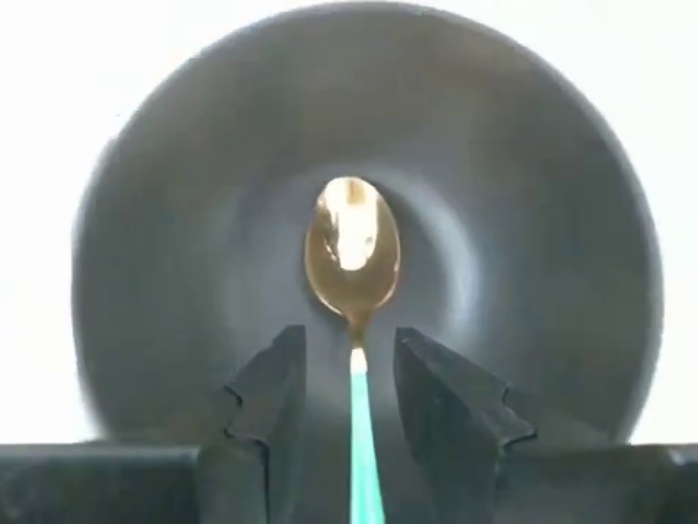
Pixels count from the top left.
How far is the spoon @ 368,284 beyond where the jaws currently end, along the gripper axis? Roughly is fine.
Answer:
2 in
